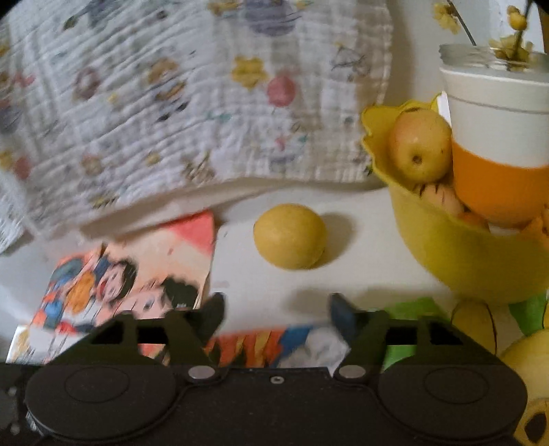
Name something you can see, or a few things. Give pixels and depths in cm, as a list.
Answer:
- apple [420, 146]: 14.9 cm

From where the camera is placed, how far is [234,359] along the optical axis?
0.575ft

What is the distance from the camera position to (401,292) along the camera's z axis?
178 mm

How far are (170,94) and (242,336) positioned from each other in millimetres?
210

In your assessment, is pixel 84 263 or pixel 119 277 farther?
pixel 84 263

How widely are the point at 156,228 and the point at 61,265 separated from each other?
0.247 m

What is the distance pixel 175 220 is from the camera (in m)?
0.306

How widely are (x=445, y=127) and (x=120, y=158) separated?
0.290 meters

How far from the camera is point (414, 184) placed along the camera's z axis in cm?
17.0

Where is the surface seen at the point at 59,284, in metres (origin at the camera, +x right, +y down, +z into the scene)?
(-0.365, 0.081, 0.309)

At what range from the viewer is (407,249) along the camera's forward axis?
0.667 feet

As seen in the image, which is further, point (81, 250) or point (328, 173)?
point (81, 250)

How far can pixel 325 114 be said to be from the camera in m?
0.192

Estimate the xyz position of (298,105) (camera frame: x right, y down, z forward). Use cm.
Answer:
(1.6, -10.5, 18.7)

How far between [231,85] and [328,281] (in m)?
0.178

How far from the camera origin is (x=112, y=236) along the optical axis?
31.8 cm

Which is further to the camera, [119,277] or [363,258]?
[119,277]

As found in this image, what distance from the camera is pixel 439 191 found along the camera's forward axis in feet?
0.526
